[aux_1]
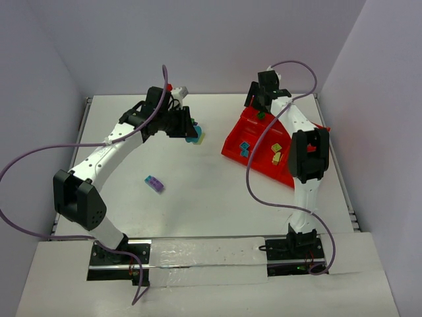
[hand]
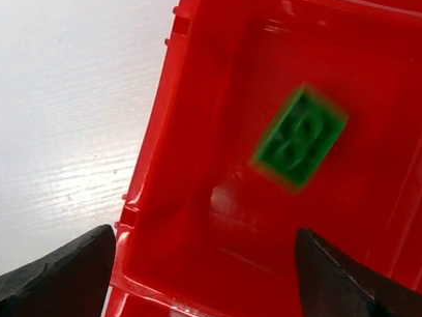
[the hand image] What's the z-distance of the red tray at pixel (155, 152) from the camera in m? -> 0.182
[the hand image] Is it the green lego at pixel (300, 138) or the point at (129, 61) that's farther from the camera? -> point at (129, 61)
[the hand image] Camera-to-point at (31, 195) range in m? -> 0.288
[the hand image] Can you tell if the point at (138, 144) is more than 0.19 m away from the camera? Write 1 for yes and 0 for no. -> 1
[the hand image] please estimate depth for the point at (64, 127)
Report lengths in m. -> 0.278
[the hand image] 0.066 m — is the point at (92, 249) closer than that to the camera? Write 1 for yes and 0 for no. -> 0
